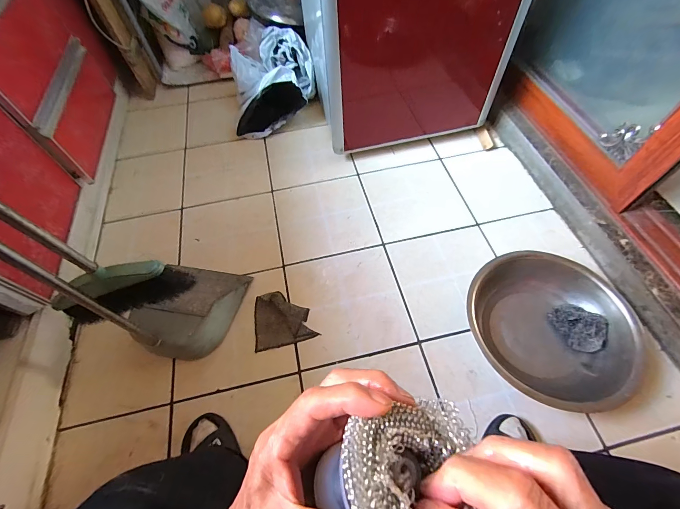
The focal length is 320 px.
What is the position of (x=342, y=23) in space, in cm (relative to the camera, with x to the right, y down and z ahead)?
(1.1, -105.9, 145.8)

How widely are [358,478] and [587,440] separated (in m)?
0.805

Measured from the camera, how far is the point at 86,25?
1.107m

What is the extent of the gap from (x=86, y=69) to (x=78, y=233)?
19.00 inches

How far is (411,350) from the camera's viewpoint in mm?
791

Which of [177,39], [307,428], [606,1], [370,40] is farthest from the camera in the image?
[370,40]

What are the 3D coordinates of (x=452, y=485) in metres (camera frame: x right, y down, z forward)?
(0.055, 0.114, 0.156)

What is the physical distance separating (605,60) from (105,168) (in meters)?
1.750

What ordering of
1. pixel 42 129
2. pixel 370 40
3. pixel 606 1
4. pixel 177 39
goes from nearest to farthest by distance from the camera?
pixel 42 129, pixel 606 1, pixel 177 39, pixel 370 40

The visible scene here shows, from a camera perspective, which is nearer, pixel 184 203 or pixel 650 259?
pixel 650 259

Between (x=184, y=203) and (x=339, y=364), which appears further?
(x=184, y=203)

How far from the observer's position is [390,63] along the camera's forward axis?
5.002 feet

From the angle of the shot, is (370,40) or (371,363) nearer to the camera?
(371,363)

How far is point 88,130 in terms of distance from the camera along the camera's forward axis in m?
0.932

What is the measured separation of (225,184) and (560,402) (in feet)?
3.622

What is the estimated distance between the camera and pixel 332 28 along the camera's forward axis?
2.507 ft

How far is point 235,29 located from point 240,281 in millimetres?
1128

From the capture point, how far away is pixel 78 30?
3.602ft

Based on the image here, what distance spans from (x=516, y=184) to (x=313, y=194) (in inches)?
26.36

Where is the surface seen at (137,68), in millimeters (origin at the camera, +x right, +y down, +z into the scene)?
(-797, -734, 1254)

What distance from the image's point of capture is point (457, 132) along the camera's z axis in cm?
115.7

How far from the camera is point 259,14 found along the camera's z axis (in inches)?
51.75

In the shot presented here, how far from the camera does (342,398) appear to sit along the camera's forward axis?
0.582 ft
